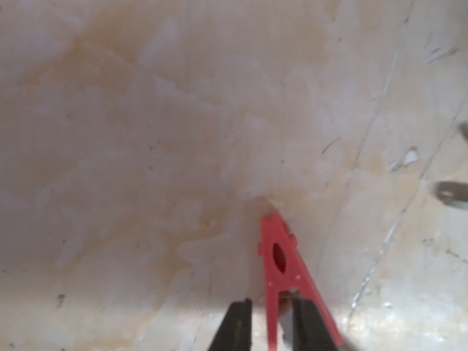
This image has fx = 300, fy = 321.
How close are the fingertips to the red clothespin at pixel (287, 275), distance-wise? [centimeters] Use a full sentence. The red clothespin at pixel (287, 275) sits 3.0 cm from the gripper's fingertips.
